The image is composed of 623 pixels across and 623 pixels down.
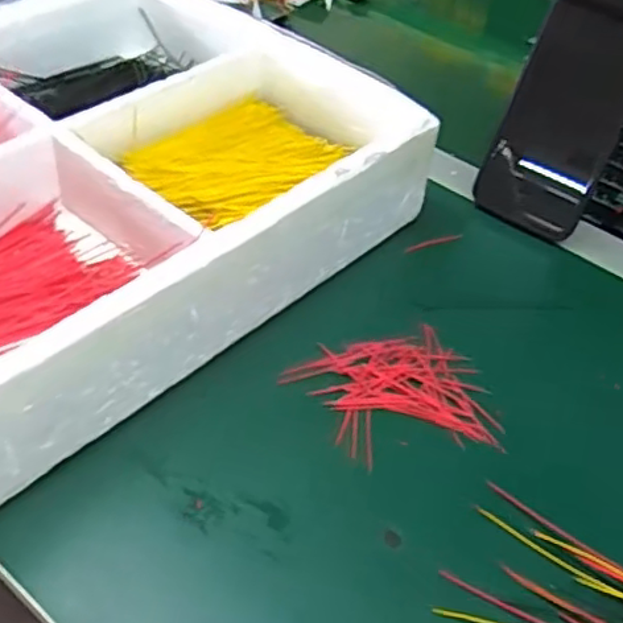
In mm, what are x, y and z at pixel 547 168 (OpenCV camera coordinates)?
(163, -99, 519)

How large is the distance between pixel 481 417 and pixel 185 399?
163mm

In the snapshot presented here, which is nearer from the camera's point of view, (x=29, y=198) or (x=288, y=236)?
(x=288, y=236)

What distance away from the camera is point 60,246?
45.8cm

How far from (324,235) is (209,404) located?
0.407ft

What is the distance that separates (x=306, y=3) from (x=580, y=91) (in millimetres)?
414

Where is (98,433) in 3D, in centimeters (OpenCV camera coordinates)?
(-11.0, 6.3, 38.5)

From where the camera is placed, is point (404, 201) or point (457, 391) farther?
point (404, 201)

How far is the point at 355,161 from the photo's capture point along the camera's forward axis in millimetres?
446

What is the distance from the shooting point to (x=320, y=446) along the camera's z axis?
0.396 m

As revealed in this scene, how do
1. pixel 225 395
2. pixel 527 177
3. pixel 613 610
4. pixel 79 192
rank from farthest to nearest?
1. pixel 527 177
2. pixel 79 192
3. pixel 225 395
4. pixel 613 610

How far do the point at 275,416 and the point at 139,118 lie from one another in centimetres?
22.5

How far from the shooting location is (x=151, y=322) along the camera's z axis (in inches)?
14.53

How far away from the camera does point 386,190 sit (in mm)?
479

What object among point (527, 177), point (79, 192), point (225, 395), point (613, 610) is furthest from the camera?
point (527, 177)

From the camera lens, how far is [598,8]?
483 millimetres

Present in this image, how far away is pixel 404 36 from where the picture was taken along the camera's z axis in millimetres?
1014

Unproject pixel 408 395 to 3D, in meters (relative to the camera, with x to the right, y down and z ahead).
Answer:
(0.055, 0.047, 0.418)

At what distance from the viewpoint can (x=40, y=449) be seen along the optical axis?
35.7 cm

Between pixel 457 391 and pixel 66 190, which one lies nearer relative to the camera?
pixel 457 391

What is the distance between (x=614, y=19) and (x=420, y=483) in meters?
0.322

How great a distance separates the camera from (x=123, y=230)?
44.3 cm

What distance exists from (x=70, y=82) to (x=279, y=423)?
1.174ft
